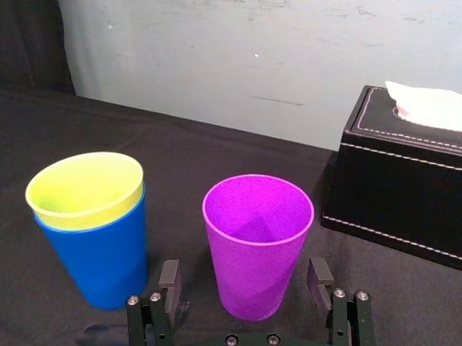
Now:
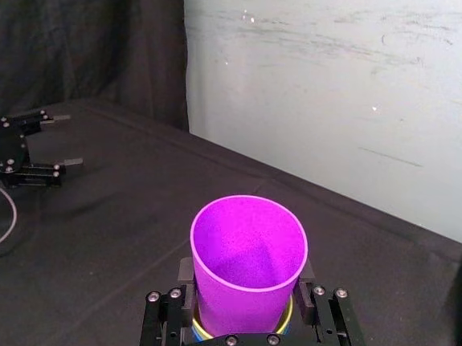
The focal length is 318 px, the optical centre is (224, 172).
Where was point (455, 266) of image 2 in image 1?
[322, 166]
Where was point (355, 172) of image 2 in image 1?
[250, 121]
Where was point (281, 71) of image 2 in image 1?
[166, 28]
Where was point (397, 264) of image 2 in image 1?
[275, 172]
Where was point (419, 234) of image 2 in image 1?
[295, 147]
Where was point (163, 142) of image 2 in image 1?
[41, 105]
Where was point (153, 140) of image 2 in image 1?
[28, 104]
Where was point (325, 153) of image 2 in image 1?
[220, 108]
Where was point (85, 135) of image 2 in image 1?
out of view
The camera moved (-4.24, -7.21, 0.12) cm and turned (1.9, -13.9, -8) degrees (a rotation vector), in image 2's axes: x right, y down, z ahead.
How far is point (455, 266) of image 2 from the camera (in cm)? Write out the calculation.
In image 1: (322, 166)
Lens distortion: small
Corrected for the turn = (322, 166) rotated by (-1.9, 13.9, 8) degrees = (414, 198)
Disparity in y = 198 - 266 = -68 px
Pixels from centre = 198 - 172 = 26 px
Depth = (focal length * move down - pixels from centre * move ahead) / disparity = (318 * (-7.21) - 26 * 0.12) / (-68) = (-2292.78 - 3.12) / (-68) = -2295.9 / (-68) = 33.8 cm
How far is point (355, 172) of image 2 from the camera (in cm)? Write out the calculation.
In image 1: (250, 121)
Lens distortion: small
Corrected for the turn = (250, 121) rotated by (-1.9, 13.9, 8) degrees = (337, 139)
Disparity in y = 139 - 172 = -33 px
Pixels from centre = 139 - 172 = -33 px
Depth = (focal length * move down - pixels from centre * move ahead) / disparity = (318 * (-7.21) - (-33) * 0.12) / (-33) = (-2292.78 - (-3.96)) / (-33) = -2288.82 / (-33) = 69.4 cm
